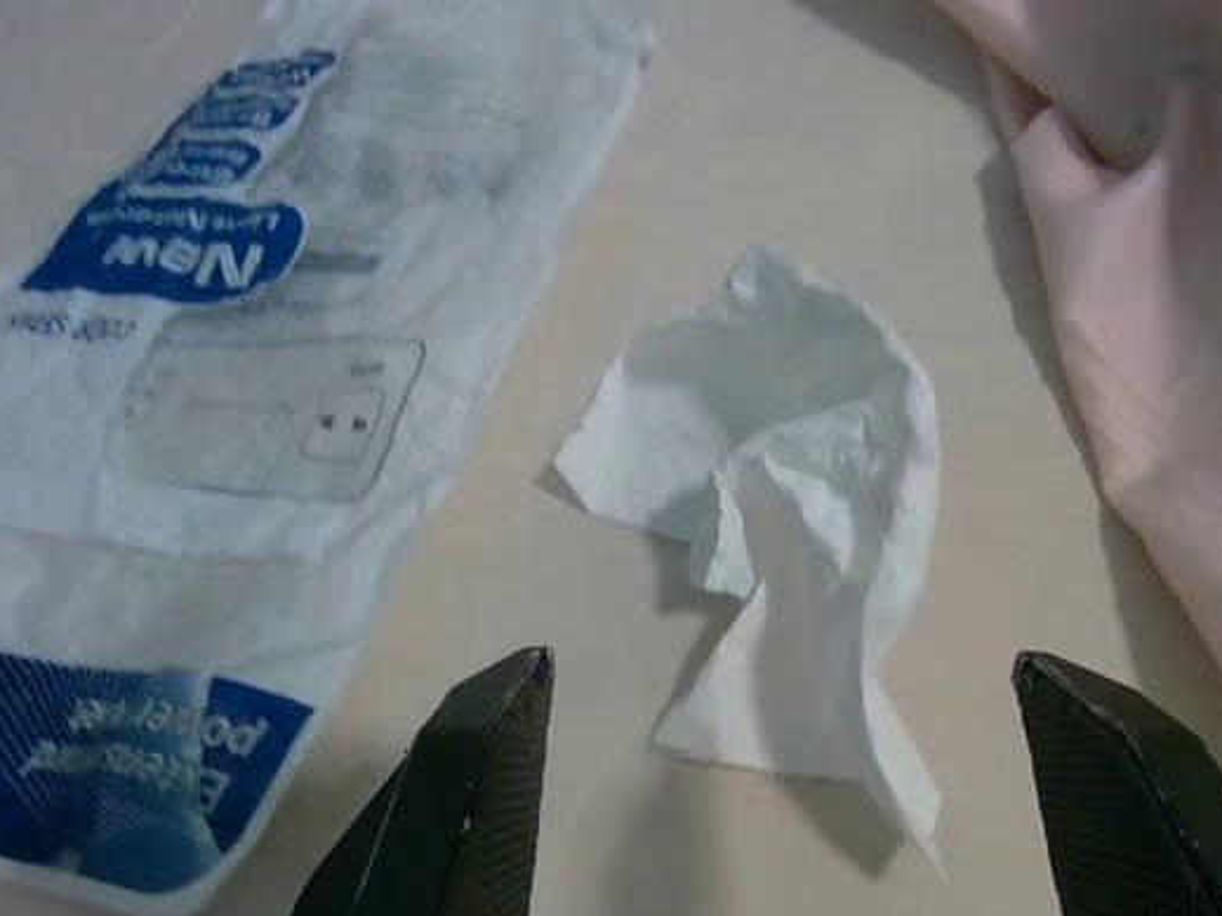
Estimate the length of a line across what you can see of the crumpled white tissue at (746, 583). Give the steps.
Actual size: about 11.4 cm
Opposite edges: (745, 255), (748, 768)
Size in pixels = sqrt((748 - 745)^2 + (768 - 255)^2) = 513 px
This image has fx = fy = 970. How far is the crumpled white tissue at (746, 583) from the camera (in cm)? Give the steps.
Distance from the camera = focal length * actual size / size in pixels = 970 * 11.4 / 513 = 21.6 cm
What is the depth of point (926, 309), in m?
0.27
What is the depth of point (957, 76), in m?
0.33
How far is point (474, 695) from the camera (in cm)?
9.5
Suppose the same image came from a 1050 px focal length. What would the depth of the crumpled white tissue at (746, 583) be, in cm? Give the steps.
Distance from the camera = focal length * actual size / size in pixels = 1050 * 11.4 / 513 = 23.3 cm
